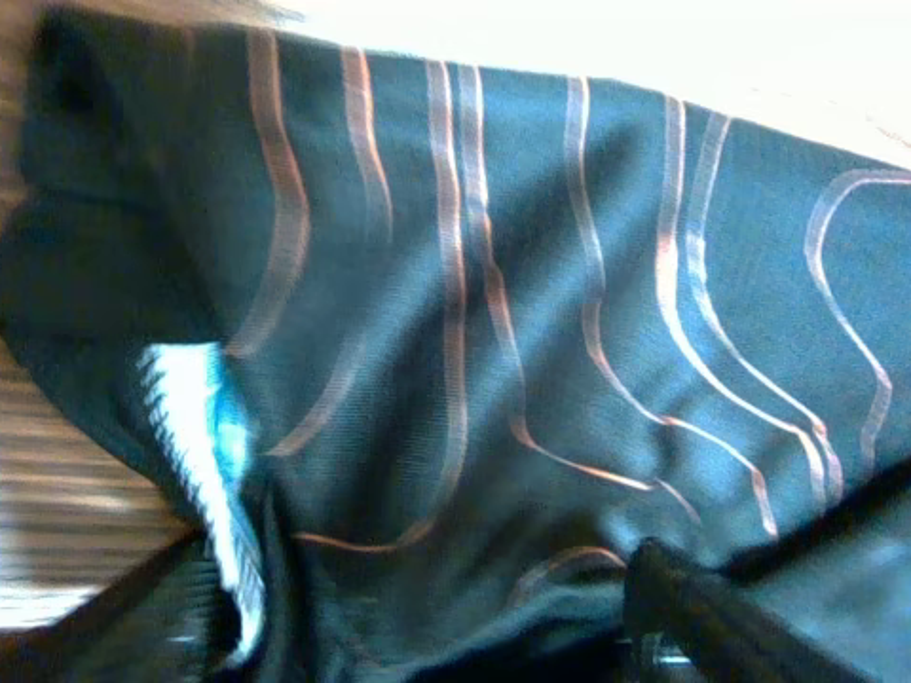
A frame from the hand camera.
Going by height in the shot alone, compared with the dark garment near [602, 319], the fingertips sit lower.
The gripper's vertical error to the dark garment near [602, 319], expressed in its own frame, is 1.4 inches up.
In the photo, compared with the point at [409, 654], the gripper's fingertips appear higher.
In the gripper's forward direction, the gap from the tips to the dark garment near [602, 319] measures 0.4 inches.
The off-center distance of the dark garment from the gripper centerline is 1.0 inches right.
